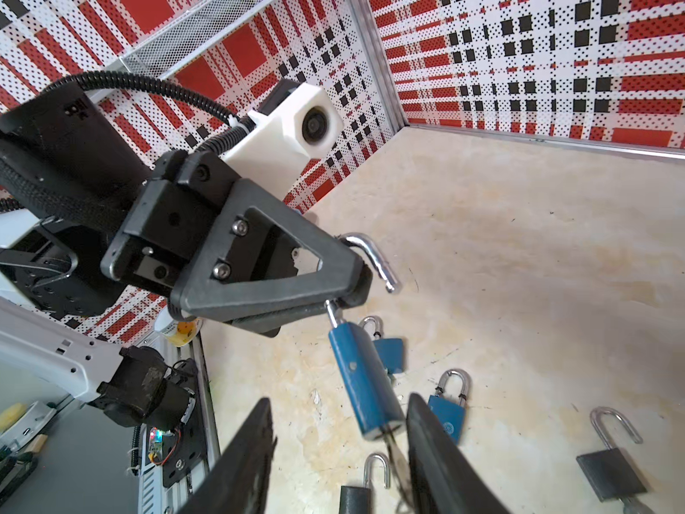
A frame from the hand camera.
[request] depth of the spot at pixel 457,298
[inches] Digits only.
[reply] 15.9
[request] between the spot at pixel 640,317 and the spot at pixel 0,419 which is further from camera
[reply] spot at pixel 0,419
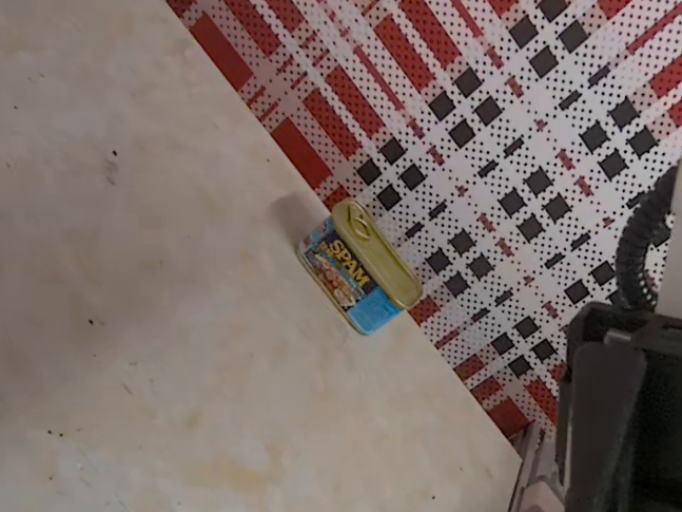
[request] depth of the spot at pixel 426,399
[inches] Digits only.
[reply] 25.2
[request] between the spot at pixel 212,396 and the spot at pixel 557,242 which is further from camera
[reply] spot at pixel 557,242
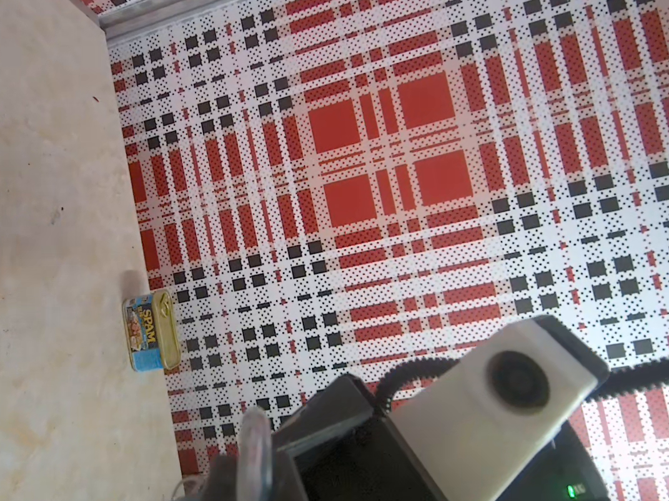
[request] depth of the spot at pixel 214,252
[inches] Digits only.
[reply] 27.0
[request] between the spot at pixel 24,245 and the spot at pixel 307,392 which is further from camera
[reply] spot at pixel 307,392
